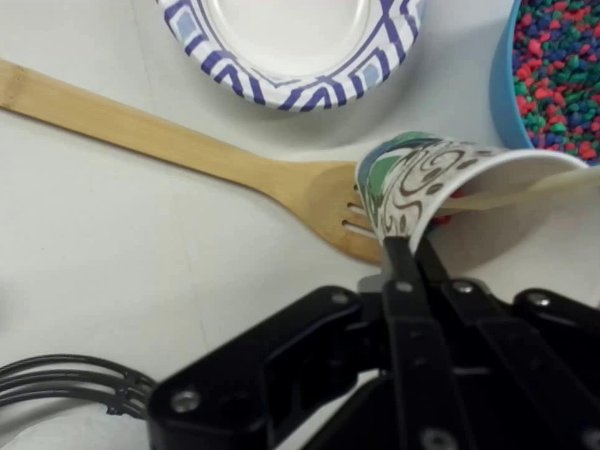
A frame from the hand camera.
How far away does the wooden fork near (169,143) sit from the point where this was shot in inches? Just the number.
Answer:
10.5
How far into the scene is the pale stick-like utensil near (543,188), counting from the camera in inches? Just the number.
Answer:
6.6
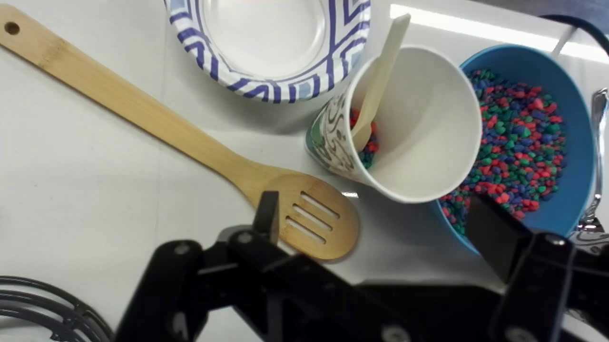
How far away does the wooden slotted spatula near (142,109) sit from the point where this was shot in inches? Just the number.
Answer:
9.7
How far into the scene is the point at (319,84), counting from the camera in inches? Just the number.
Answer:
9.8
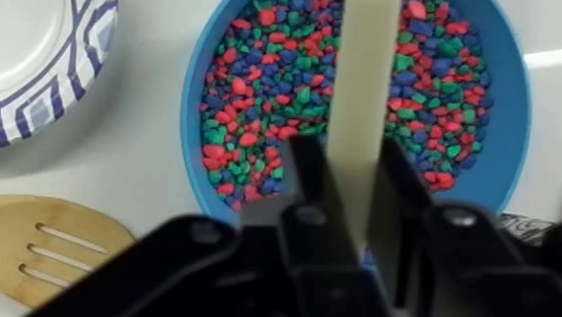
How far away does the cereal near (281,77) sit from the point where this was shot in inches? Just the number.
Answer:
14.9
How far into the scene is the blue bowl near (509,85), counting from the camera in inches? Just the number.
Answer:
15.3
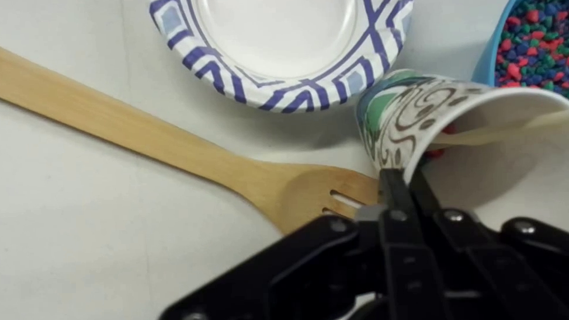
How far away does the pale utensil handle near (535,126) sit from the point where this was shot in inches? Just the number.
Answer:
6.4
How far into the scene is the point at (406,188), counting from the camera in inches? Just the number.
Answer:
5.8
